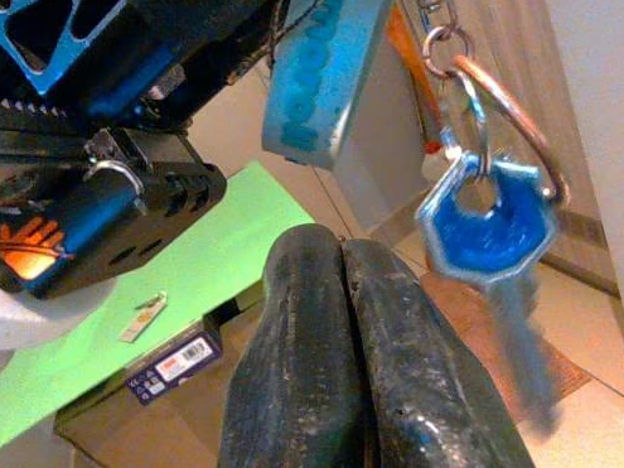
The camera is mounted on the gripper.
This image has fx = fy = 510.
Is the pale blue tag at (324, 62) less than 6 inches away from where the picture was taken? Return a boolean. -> True
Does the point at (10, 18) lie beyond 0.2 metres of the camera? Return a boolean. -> False
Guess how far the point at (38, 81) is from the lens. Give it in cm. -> 7.6
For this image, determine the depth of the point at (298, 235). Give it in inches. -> 3.9
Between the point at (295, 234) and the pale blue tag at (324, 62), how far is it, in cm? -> 3.3
